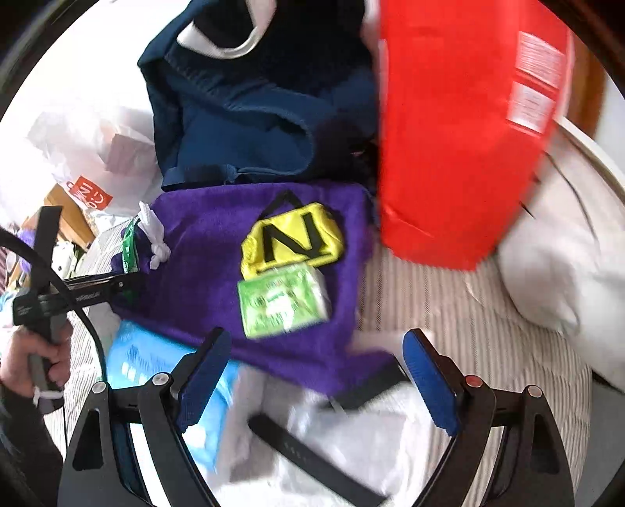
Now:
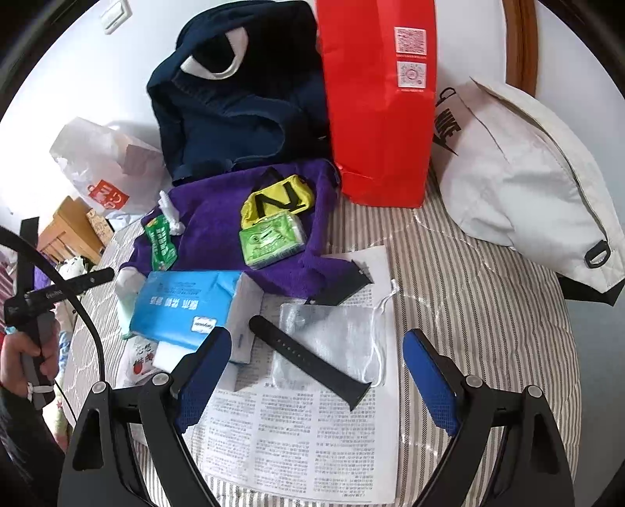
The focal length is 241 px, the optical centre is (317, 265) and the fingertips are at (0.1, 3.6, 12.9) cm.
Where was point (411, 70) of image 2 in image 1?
[529, 102]
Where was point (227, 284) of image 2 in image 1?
[221, 387]
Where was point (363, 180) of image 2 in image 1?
[418, 235]
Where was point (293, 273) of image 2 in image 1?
[309, 359]
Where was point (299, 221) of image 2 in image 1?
[322, 280]
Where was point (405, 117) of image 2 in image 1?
[503, 164]
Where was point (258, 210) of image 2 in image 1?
[265, 249]
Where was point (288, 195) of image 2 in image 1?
[309, 235]
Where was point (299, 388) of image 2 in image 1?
[307, 493]
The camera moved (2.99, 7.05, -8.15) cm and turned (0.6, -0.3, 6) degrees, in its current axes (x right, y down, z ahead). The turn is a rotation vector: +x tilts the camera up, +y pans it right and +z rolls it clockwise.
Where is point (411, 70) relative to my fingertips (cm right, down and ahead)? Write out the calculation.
In image 1: (529, 102)
Lens distortion: too large to triangulate
Estimated depth ≈ 15.4 cm
Right of the camera ≈ 8.7 cm
Down from the camera ≈ -17.9 cm
From the fingertips = (right, down, depth) - fingertips = (8.7, -17.9, 15.4) - (0.1, 3.6, 12.9) = (8.6, -21.5, 2.5) cm
Between the fingers? no
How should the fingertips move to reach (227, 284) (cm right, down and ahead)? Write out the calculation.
In image 1: (221, 387)
Lens distortion: too large to triangulate
Estimated depth ≈ 22.2 cm
Right of the camera ≈ -8.8 cm
Down from the camera ≈ 1.9 cm
From the fingertips = (right, down, depth) - fingertips = (-8.8, 1.9, 22.2) - (0.1, 3.6, 12.9) = (-8.9, -1.7, 9.3) cm
Between the fingers? no
